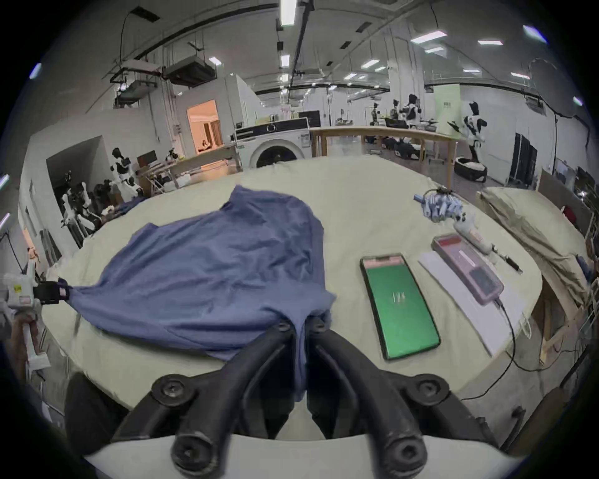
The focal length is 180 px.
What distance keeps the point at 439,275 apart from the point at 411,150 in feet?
13.726

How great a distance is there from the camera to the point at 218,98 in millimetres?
4263

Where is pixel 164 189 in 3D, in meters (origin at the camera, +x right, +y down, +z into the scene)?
(-3.163, -1.167, 3.271)

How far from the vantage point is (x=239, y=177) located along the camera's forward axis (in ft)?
2.816

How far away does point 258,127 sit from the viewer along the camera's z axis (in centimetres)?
117.6

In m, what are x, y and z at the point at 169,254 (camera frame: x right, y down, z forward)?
(-0.309, 0.034, 0.349)

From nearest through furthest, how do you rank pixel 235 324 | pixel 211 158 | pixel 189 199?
pixel 235 324, pixel 189 199, pixel 211 158

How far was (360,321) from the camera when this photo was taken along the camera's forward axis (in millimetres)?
199

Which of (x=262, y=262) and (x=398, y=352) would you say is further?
(x=262, y=262)

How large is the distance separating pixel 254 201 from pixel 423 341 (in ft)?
1.416

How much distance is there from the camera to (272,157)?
4.445 ft

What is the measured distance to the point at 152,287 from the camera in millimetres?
246

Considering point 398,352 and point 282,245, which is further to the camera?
point 282,245

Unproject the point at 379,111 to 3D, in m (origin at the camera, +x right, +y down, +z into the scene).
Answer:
(2.814, -4.482, 4.753)

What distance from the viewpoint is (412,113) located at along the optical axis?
266.5 cm

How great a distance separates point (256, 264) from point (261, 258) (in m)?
0.017

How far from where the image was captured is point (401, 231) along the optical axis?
335 millimetres

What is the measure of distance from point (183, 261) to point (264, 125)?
1.260 m

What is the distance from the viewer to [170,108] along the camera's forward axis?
3764 mm

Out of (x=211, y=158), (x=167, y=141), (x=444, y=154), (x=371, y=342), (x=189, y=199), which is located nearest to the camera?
(x=371, y=342)

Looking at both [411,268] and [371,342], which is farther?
[411,268]

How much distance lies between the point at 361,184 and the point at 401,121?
189.3cm

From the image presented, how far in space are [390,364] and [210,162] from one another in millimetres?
1809
